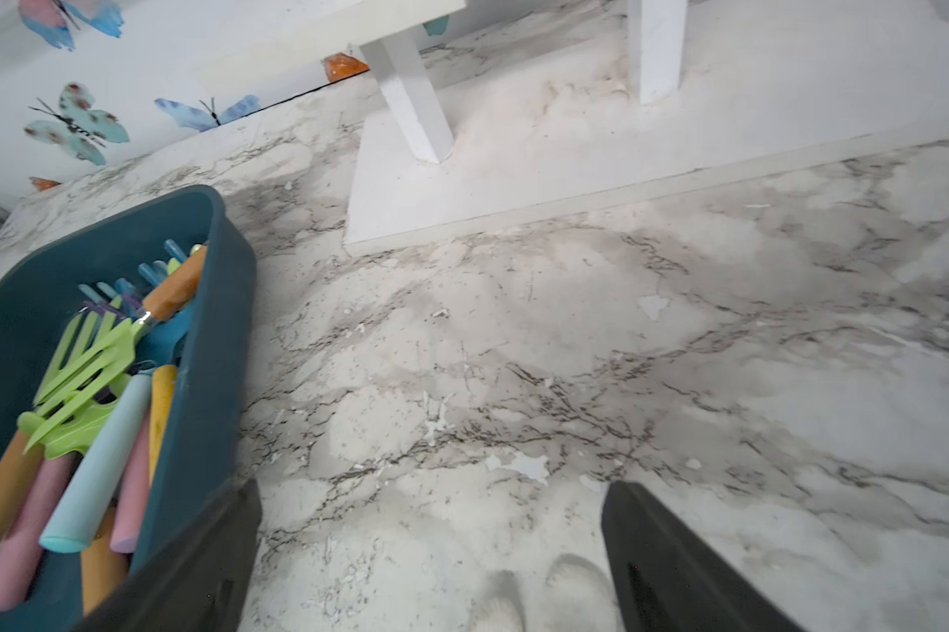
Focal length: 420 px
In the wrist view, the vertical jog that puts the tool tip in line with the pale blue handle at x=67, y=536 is 138 millimeters down.
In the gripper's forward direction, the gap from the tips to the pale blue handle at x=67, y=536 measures 82 millimeters.
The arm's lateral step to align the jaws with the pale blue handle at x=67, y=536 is 196 millimeters to the left.
